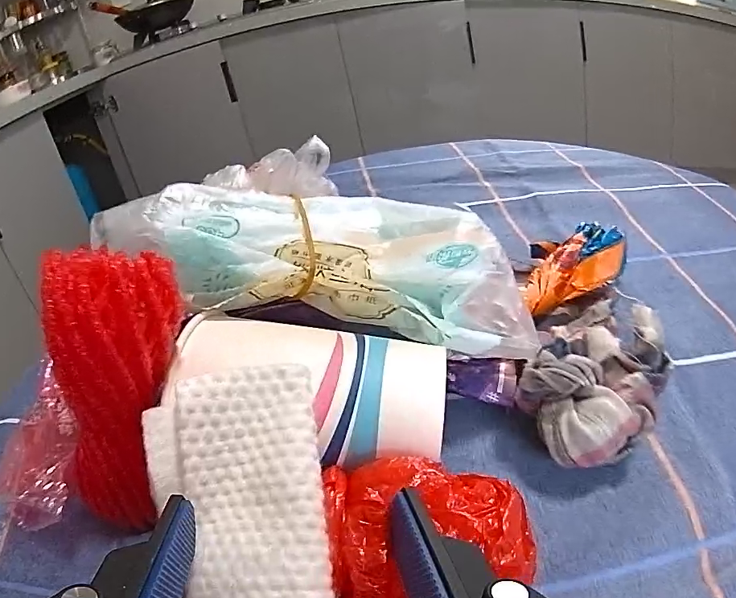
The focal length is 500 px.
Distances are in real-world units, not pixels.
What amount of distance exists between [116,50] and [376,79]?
3.216ft

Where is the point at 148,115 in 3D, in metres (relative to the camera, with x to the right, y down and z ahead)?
(-0.726, -0.668, 1.531)

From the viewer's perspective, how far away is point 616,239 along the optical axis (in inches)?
9.48

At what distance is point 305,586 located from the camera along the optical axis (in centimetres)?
10.5

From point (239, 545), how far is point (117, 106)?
5.829 feet

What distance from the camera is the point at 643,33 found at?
1445 mm

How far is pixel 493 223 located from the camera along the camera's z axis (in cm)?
32.8

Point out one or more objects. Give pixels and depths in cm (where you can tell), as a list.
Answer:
- red foam net [108,350]
- crumpled red plastic bag [462,519]: 11.1 cm
- orange-blue wrapper [574,270]: 23.4 cm
- blue checked tablecloth [735,495]
- knotted checked rag [590,399]: 15.6 cm
- white paper towel [261,551]: 11.0 cm

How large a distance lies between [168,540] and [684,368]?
22.2 centimetres

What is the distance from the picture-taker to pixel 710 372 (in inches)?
7.62

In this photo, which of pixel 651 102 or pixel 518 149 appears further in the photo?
pixel 651 102

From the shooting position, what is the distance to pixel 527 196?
355 mm

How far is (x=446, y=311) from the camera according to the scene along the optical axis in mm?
172

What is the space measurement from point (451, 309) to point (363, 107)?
1.581 m

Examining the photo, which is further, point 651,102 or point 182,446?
point 651,102

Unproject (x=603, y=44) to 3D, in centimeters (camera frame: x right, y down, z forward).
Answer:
(87.4, -93.8, 148.2)

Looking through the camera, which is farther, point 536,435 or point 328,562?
point 536,435

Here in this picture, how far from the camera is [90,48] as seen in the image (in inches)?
70.72
